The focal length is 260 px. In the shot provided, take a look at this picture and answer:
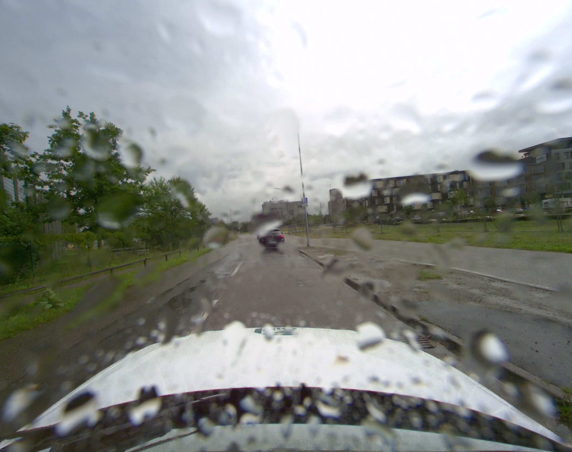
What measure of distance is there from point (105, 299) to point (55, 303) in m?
1.48

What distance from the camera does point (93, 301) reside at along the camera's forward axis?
245 inches

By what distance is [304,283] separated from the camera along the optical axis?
6958mm

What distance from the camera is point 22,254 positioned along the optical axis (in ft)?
33.3

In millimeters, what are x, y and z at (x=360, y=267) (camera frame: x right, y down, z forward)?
(2340, 1310, 8330)

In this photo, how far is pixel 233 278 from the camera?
7775 millimetres

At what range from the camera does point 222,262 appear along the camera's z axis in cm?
1201

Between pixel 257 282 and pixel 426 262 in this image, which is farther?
pixel 426 262

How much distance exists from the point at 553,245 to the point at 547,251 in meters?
0.95

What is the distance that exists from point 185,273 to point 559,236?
1378 centimetres

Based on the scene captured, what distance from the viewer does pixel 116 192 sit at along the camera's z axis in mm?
17801

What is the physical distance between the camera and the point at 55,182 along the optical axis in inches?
590

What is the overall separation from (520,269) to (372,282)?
3207mm

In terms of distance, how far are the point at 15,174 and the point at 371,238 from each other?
20084mm

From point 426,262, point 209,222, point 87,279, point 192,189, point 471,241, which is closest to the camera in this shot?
point 426,262

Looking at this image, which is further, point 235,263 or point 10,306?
point 235,263

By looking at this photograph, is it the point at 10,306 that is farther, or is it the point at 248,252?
the point at 248,252

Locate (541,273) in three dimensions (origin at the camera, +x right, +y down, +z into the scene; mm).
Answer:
(5267, 968, 5668)

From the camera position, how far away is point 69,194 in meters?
17.9

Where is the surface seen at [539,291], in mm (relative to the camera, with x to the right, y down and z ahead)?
(4364, 1118, 4724)

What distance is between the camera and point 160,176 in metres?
32.6

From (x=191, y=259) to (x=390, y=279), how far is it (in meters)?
11.7

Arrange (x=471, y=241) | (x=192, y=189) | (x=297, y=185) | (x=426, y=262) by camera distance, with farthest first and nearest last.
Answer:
(x=192, y=189) > (x=297, y=185) > (x=471, y=241) > (x=426, y=262)
